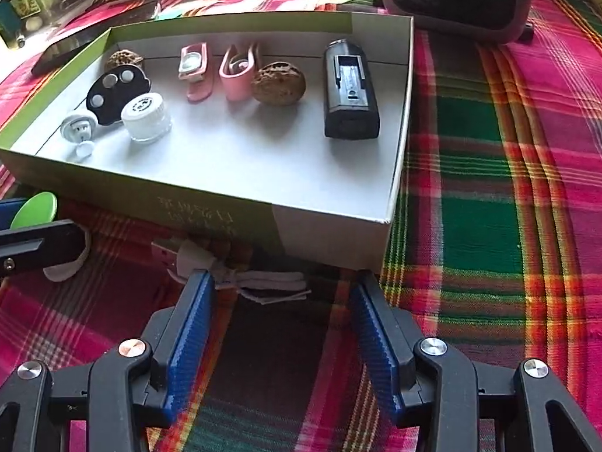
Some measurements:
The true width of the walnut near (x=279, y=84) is 1.1 inches.
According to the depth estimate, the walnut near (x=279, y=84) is 7.1 inches from the camera.
